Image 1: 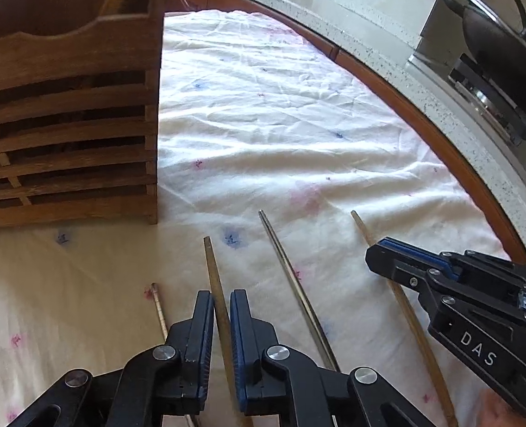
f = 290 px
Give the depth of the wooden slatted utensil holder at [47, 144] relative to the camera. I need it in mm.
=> Close to 89 mm.
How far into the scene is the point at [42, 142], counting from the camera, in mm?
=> About 87 mm from the camera.
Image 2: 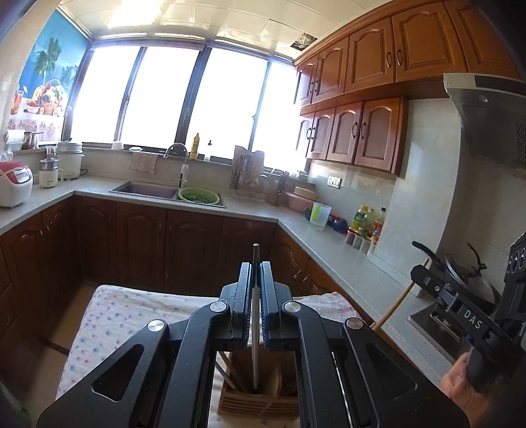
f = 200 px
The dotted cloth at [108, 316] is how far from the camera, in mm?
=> The depth is 345 mm.
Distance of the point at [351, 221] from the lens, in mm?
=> 1360 mm or so.
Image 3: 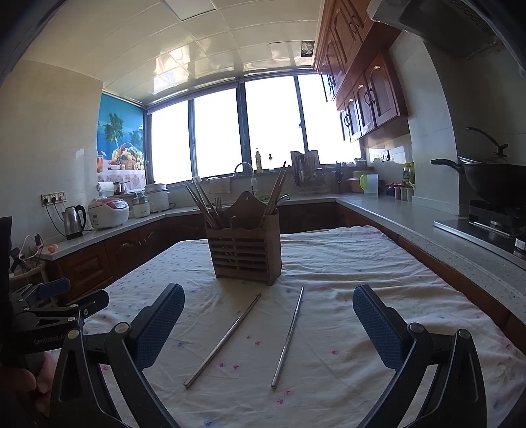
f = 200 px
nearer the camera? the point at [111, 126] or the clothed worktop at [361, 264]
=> The closer one is the clothed worktop at [361, 264].
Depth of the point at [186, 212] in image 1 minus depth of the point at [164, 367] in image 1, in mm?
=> 100 mm.
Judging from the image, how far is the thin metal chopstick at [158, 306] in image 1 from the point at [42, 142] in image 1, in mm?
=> It's about 95 mm.
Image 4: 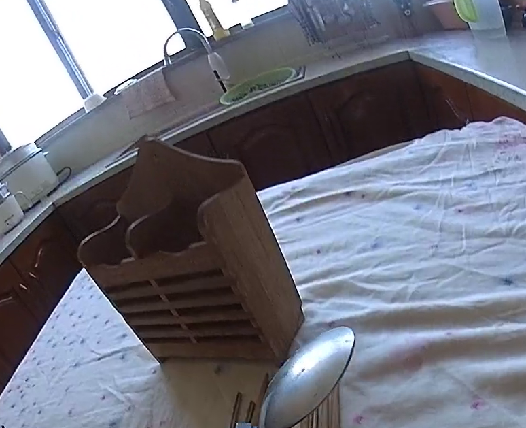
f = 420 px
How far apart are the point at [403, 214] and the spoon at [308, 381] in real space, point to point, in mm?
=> About 350 mm apart.
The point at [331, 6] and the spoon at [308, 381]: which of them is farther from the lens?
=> The point at [331, 6].
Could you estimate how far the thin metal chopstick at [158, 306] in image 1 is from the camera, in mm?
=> It's roughly 129 mm from the lens.
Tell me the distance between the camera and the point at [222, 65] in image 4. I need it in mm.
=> The camera is 1686 mm from the point at [222, 65] in image 4.
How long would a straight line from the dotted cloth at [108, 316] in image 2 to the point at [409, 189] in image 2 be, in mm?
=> Approximately 1182 mm.
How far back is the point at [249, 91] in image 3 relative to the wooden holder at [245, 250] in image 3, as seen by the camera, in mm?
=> Looks like 1599 mm.
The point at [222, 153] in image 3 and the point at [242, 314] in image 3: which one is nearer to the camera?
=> Pretty sure it's the point at [242, 314] in image 3.
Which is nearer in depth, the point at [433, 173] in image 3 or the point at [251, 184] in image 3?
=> It's the point at [433, 173] in image 3.
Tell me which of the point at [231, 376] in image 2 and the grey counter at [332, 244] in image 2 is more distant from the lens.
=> The grey counter at [332, 244] in image 2 is further.
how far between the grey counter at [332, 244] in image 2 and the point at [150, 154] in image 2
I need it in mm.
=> My estimate is 1522 mm.
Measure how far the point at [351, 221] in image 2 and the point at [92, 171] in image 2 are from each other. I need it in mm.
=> Roughly 2218 mm.
